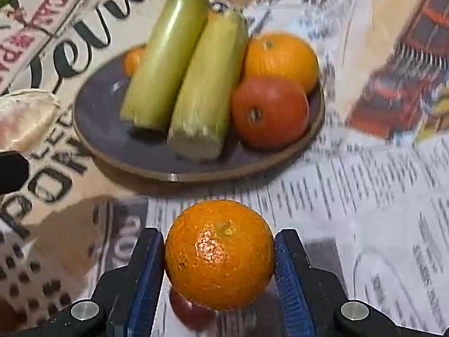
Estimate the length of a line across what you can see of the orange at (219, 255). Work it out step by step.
Actual size ≈ 3.5 cm
Edge pixels: (219, 200), (219, 309)
Size in pixels = 309 - 200 = 109 px
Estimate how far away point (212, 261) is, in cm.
10.6
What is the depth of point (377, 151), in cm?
23.5
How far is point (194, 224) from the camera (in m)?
0.114
